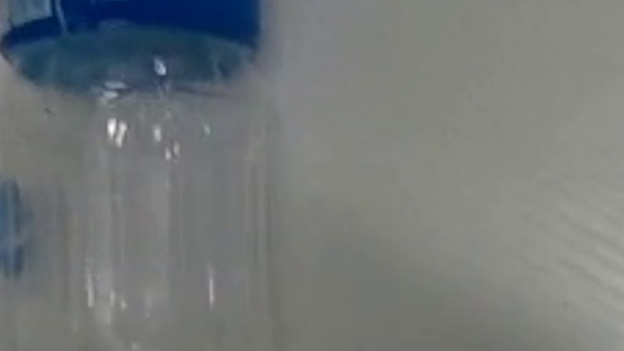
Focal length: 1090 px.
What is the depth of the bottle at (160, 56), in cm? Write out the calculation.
Physical size: about 5.8 cm
Edges: (7, 58), (253, 55)
Size in pixels = sqrt((253 - 7)^2 + (58 - 55)^2) = 246 px
Distance from the camera = focal length * physical size / size in pixels = 1090 * 5.8 / 246 = 25.7 cm
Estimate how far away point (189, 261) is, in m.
0.285
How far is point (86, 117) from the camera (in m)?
0.263
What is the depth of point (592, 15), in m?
0.261
